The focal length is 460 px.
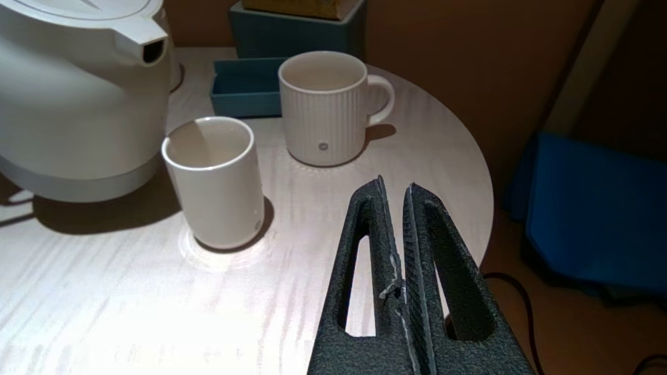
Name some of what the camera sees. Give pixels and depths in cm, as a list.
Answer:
- teal tray [244, 87]: 60.9 cm
- handled white mug [326, 108]: 45.0 cm

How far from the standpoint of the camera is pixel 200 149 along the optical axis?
40.5cm

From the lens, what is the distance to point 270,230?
17.17 inches

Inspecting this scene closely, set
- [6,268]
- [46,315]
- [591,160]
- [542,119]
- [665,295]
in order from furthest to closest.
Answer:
[542,119], [591,160], [665,295], [6,268], [46,315]

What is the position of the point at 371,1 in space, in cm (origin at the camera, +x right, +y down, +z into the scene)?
(5.8, -27.8, 69.7)

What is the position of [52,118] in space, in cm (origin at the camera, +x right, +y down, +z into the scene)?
(-19.0, -4.7, 32.5)

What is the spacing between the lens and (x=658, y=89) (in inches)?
27.49

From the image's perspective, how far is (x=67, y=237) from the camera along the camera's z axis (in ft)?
1.447

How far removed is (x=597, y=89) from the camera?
73.6 centimetres

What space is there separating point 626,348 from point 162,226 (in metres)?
0.630

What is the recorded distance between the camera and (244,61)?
587mm

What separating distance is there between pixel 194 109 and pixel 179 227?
219 millimetres

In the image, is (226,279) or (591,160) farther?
(591,160)

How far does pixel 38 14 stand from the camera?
0.941 feet

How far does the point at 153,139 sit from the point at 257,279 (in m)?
0.144

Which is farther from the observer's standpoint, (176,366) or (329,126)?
(329,126)

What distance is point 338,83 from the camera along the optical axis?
20.27 inches

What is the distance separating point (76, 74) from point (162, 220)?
6.93 inches
